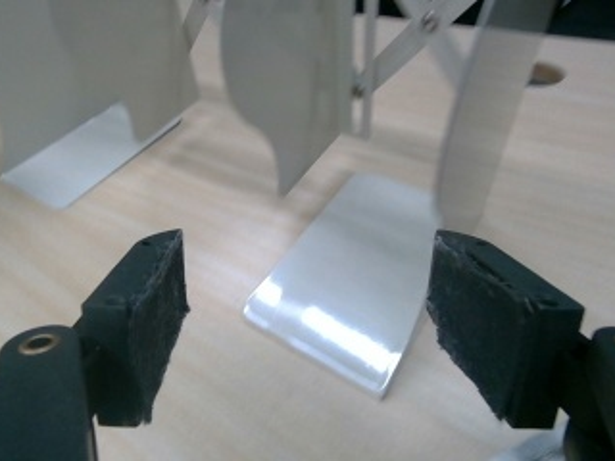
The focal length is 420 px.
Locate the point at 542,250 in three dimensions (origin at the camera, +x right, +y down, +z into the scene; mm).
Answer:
(129, 11, 241)

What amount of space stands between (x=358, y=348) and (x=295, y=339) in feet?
0.102

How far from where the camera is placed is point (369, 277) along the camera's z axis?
0.233 m

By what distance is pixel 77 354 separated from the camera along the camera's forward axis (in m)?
0.058

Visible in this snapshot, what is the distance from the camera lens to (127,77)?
1.006 feet

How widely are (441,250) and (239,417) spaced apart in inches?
5.13

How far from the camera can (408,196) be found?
10.94 inches

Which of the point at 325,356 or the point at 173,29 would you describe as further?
the point at 173,29

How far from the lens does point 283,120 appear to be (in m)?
0.246

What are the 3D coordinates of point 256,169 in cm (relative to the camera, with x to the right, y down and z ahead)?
(-3.8, -4.5, 30.8)

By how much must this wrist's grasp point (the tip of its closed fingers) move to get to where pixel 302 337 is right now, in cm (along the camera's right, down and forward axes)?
(-0.1, 4.7, 9.6)

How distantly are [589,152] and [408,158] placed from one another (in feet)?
0.392

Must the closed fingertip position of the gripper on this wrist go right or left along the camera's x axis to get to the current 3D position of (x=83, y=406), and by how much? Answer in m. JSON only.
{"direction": "left", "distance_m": 0.026}

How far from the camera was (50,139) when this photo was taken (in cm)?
34.8

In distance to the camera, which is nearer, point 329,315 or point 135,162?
point 329,315

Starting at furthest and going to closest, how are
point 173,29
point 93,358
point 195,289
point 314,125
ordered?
point 173,29, point 314,125, point 195,289, point 93,358

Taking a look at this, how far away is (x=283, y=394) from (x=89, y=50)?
267mm

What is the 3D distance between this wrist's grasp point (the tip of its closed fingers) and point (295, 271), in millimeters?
127

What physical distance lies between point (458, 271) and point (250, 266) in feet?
0.547

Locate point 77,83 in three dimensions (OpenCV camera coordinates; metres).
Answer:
(-0.199, -0.128, 0.345)

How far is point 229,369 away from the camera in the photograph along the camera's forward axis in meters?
0.198

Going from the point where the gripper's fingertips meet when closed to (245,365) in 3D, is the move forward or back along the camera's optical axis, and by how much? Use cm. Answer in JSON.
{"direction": "forward", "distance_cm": 8.6}

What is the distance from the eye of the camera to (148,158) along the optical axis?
327 millimetres

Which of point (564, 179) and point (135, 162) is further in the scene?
point (135, 162)

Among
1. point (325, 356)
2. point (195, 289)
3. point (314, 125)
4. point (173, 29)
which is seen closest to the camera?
point (325, 356)

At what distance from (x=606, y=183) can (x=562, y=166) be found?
2.7cm

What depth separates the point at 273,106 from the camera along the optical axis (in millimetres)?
237
